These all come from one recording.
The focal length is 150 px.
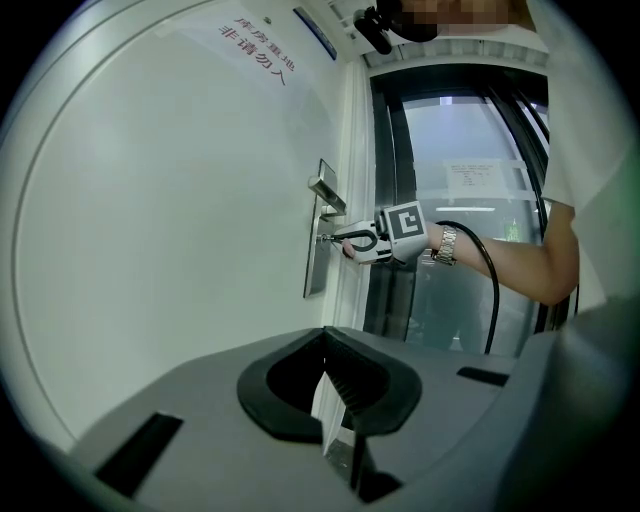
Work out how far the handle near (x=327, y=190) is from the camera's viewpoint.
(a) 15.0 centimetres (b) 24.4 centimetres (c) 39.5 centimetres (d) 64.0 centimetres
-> (b)
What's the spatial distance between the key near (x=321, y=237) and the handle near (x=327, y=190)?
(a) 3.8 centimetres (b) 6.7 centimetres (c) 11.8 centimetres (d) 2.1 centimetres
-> (c)
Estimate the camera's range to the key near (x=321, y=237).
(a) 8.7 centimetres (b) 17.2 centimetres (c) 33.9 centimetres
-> (c)
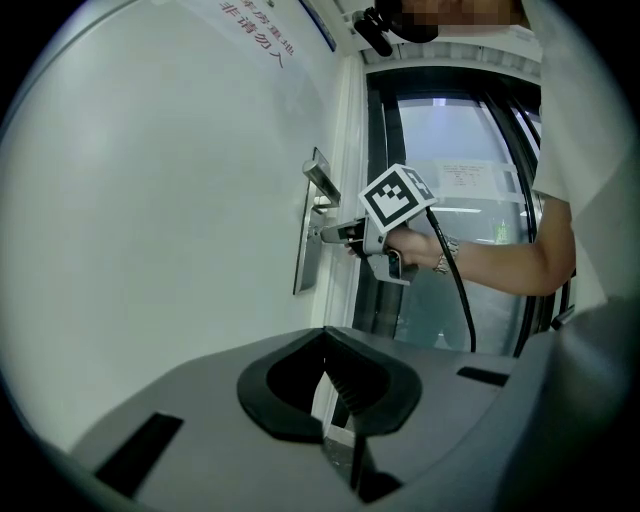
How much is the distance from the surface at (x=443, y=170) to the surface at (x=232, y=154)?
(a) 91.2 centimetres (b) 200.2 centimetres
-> (a)
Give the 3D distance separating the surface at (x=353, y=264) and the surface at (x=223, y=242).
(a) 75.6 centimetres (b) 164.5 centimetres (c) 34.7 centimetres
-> (c)
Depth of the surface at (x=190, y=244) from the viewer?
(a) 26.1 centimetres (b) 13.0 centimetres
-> (b)
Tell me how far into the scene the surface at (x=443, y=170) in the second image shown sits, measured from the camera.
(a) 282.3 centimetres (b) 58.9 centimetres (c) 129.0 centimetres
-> (b)
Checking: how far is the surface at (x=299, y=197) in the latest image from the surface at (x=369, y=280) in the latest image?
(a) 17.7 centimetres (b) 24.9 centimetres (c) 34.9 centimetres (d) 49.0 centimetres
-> (d)
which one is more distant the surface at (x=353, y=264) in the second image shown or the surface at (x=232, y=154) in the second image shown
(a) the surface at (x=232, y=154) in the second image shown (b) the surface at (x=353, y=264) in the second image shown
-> (b)
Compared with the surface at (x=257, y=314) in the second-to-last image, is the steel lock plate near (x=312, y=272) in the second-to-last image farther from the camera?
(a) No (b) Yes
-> (b)
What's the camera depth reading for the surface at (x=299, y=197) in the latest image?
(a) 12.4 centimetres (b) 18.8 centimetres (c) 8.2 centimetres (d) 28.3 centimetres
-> (d)
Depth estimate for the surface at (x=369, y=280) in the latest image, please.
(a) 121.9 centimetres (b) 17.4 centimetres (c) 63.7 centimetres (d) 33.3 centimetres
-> (c)
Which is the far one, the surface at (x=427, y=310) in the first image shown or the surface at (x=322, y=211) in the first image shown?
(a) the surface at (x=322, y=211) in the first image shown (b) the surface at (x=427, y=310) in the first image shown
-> (b)
